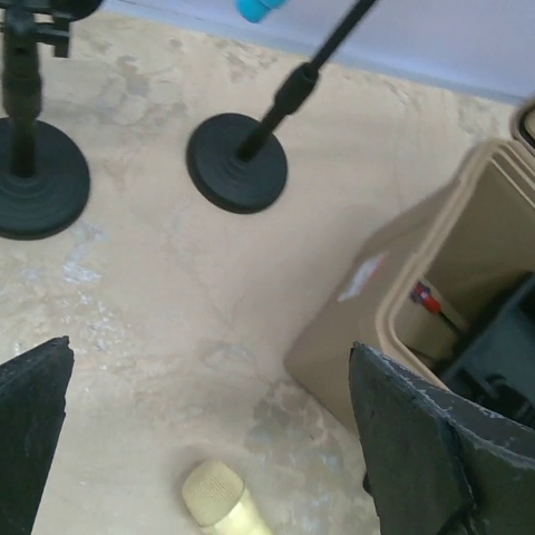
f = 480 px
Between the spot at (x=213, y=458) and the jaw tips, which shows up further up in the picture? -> the jaw tips
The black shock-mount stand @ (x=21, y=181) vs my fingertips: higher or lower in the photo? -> higher
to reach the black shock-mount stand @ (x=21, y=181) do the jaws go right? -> nope
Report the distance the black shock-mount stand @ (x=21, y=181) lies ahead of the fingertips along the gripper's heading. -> 9.3 inches
